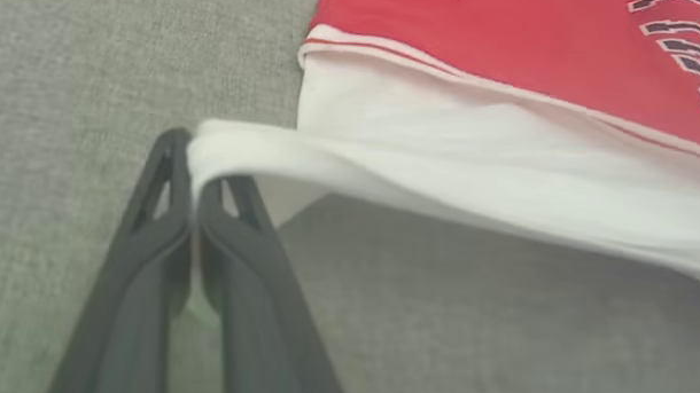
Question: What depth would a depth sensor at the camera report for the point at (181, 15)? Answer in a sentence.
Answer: Measured from the camera, the point at (181, 15) is 17.1 cm away.

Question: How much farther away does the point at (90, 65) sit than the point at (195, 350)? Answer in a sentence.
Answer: The point at (90, 65) is farther from the camera than the point at (195, 350) by 2.1 cm.

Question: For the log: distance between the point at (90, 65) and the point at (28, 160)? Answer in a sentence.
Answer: The distance of the point at (90, 65) from the point at (28, 160) is about 3.6 cm.

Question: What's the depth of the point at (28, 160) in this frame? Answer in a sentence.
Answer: The depth of the point at (28, 160) is 12.6 cm.

